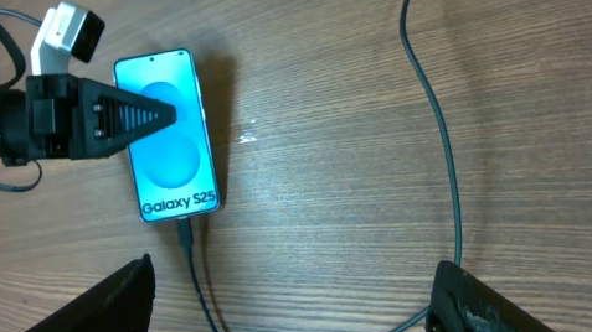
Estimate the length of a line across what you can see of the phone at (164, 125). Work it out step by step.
Real size ≈ 14.5 cm
Opposite edges: (151, 53), (181, 216)
Size in pixels = √((181 - 151)² + (216 - 53)²) = 166 px
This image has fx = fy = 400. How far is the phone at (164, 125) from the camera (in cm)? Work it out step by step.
Depth = focal length × real size / size in pixels = 400 × 14.5 / 166 = 34.9 cm
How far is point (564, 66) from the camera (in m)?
0.243
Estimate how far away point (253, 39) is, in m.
0.369
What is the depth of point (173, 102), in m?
0.350
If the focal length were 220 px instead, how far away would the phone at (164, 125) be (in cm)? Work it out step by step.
Depth = focal length × real size / size in pixels = 220 × 14.5 / 166 = 19.2 cm
